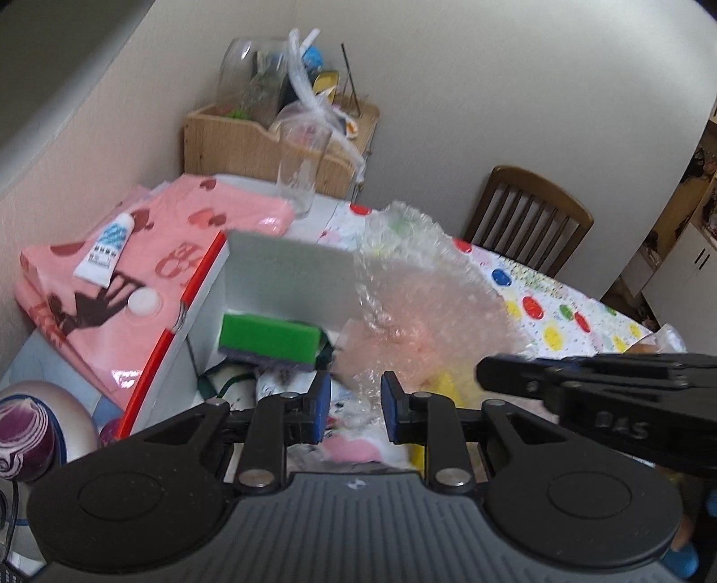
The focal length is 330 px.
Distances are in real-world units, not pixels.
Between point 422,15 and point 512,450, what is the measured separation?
1.172m

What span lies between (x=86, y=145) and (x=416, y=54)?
3.202ft

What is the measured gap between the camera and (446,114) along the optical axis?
98.5cm

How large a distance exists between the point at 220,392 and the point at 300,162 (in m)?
0.373

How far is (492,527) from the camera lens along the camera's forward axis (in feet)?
0.144

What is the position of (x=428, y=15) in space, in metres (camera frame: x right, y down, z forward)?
(0.229, -0.892, 0.756)

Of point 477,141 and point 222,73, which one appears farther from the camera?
point 477,141

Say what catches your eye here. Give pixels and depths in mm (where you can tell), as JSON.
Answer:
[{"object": "white tube", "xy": [105, 249], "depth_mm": 341}, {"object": "green sponge", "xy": [269, 337], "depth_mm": 221}, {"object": "folded pink cloth", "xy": [179, 224], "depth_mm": 426}, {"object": "bubble wrap", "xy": [417, 287]}, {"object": "red-rimmed white box", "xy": [197, 287], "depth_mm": 245}, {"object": "empty glass", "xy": [300, 175]}]

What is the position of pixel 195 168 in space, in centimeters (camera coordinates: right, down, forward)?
(-32.3, -26.0, 58.2)

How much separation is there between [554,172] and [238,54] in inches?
43.79

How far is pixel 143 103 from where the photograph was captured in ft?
1.295

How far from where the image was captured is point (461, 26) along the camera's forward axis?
30.02 inches

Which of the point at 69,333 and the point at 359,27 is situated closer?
the point at 69,333

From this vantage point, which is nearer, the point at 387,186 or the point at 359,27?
the point at 359,27

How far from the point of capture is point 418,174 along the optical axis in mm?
1157

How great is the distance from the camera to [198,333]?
26.4cm

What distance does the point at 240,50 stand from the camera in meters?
0.455

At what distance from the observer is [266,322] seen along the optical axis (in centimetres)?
22.5
